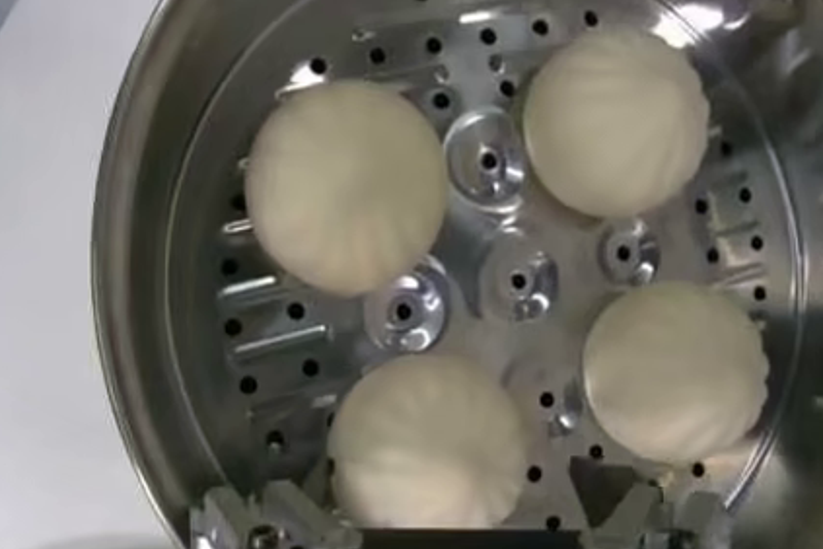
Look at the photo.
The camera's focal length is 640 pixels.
From this photo, how wide is the others at pixel (347, 187)?

70 mm.

Is it the steamer at pixel (125, 289) or the others at pixel (347, 187) that's closer to the camera?

The steamer.

